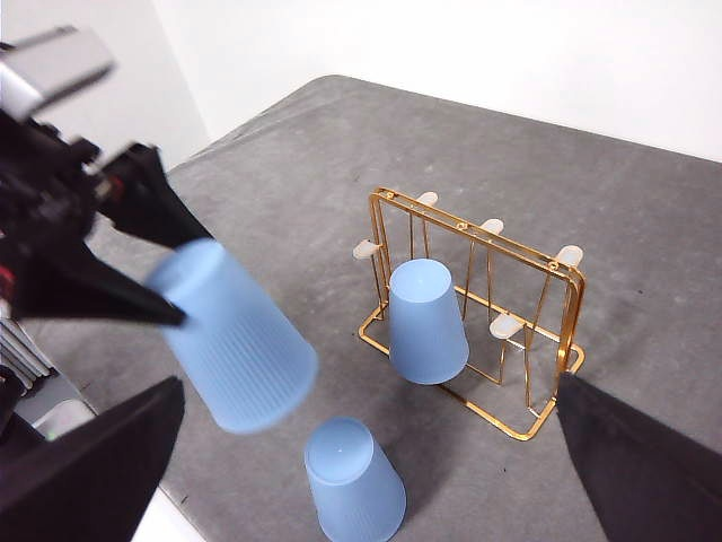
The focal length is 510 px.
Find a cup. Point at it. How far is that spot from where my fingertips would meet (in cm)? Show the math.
Where the fingertips would meet: pixel (374, 391), depth ≈ 12.3 cm
Cup: pixel (246, 360), depth ≈ 28.4 cm
Ahead = object depth − fingertip depth = 28.4 − 12.3 = 16.1 cm
Right of the fingertips ≈ -7.0 cm
Down from the fingertips ≈ 2.1 cm
Straight-line distance = √(ahead² + right² + down²) = √(16.1² + (-7.0)² + 2.1²) = 17.7 cm
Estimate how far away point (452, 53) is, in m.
0.92
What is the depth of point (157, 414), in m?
0.11
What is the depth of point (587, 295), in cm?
59.9
